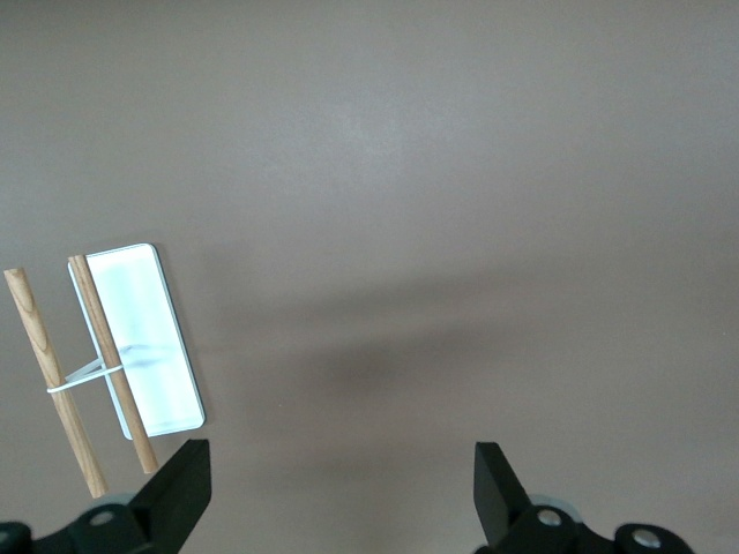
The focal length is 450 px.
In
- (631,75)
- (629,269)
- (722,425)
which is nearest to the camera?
(631,75)

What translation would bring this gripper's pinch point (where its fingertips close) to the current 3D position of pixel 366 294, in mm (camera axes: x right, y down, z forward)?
(2, -47, 374)

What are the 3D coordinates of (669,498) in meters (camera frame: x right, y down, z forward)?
(0.388, 0.284, 0.582)

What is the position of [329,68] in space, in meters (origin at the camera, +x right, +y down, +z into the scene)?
(-0.048, -0.235, 0.491)

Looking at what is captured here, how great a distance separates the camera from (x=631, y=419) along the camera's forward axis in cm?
56.3

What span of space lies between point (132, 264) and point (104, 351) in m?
0.126

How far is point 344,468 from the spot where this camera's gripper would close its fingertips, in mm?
457

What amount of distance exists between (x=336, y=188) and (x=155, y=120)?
219mm

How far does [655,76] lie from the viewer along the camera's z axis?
1.597 ft

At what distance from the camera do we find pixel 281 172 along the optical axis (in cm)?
51.3

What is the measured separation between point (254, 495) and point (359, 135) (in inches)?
18.92

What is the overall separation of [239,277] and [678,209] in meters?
0.520

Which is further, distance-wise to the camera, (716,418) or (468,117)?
(716,418)

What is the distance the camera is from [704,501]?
0.582 meters

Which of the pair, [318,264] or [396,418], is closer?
[318,264]

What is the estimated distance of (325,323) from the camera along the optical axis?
1.792 ft

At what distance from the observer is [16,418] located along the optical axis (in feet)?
1.891

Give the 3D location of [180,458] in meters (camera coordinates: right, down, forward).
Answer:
(-0.058, 0.053, 0.134)

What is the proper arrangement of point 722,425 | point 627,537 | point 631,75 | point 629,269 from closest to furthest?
point 627,537, point 631,75, point 629,269, point 722,425

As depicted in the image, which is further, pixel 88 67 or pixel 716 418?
pixel 716 418

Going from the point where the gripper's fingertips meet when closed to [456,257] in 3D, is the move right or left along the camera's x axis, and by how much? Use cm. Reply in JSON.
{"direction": "right", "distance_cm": 10.9}

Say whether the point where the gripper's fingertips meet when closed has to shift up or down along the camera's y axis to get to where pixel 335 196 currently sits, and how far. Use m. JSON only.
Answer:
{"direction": "up", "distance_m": 0.161}

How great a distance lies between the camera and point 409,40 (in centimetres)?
48.5

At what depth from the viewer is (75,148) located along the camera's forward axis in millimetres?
512

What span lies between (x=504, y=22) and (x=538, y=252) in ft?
0.837

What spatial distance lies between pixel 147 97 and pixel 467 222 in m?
0.390

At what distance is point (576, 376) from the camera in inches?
21.79
